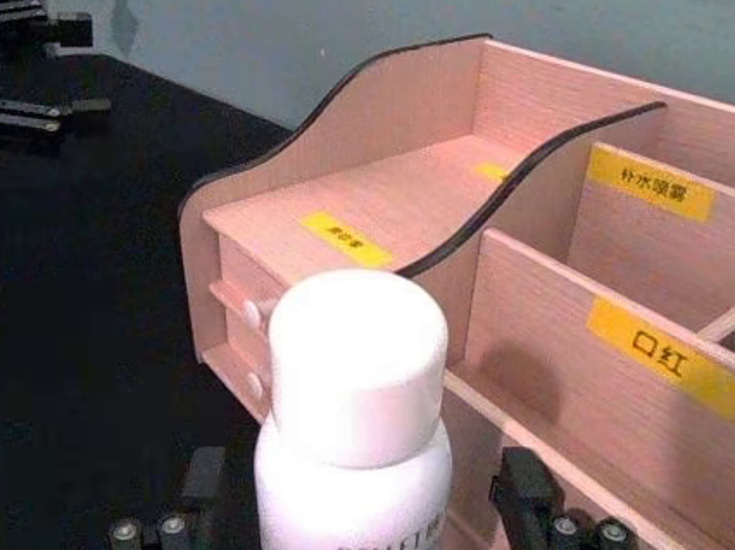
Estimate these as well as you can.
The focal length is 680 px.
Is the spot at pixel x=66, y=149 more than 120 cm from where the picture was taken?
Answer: no
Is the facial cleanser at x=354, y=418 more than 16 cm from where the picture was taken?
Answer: no
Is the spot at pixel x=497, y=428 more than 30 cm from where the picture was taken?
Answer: no
